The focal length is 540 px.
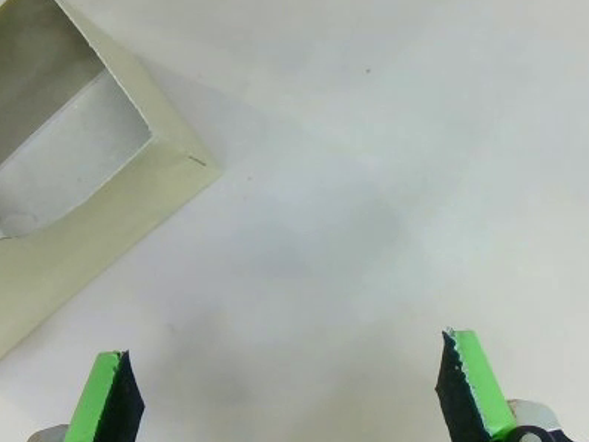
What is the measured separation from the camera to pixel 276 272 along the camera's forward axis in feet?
0.791

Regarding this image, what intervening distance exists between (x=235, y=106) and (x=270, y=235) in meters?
0.063

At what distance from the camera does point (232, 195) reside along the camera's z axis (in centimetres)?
24.6

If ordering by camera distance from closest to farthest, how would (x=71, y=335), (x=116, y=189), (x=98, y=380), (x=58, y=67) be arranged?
(x=98, y=380) → (x=116, y=189) → (x=58, y=67) → (x=71, y=335)

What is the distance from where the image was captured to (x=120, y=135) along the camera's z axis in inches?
9.96

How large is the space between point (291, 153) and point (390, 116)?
1.91 inches

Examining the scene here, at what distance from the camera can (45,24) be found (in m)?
0.189

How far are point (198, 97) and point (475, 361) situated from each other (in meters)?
0.184

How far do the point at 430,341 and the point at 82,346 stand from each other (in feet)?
0.551

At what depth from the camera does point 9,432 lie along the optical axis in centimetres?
25.2

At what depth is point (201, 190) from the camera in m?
0.246

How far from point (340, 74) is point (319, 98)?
0.049 feet

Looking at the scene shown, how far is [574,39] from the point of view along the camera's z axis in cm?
23.0

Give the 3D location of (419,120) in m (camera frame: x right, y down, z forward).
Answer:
(0.057, -0.045, 0.238)

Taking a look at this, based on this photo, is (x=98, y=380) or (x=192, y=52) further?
(x=192, y=52)

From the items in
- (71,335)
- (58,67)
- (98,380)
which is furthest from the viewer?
(71,335)

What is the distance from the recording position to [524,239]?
0.750 ft

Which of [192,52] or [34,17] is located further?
[192,52]

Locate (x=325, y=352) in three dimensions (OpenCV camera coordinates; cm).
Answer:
(1.4, 5.9, 23.6)

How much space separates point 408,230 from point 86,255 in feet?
0.459

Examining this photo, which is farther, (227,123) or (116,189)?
(227,123)

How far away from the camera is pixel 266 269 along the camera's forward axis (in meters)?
0.242

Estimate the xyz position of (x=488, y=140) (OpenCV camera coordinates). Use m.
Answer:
(0.089, -0.037, 0.233)
